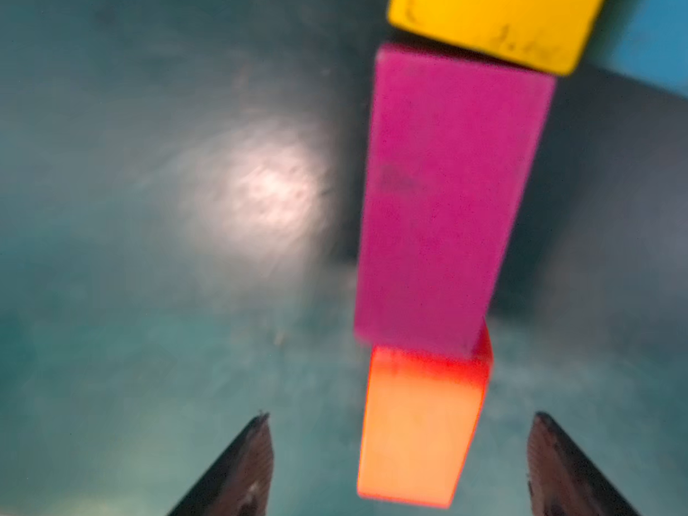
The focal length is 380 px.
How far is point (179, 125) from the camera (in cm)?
8.7
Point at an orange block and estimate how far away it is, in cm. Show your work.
Pixel: (426, 390)
Edges: (366, 405), (478, 418)
Size in pixels = √((478 - 366)² + (418 - 405)²) = 113 px
Real size ≈ 3.1 cm
Distance from the camera = focal length × real size / size in pixels = 380 × 3.1 / 113 = 10.4 cm
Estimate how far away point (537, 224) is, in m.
0.092
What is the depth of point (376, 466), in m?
0.114
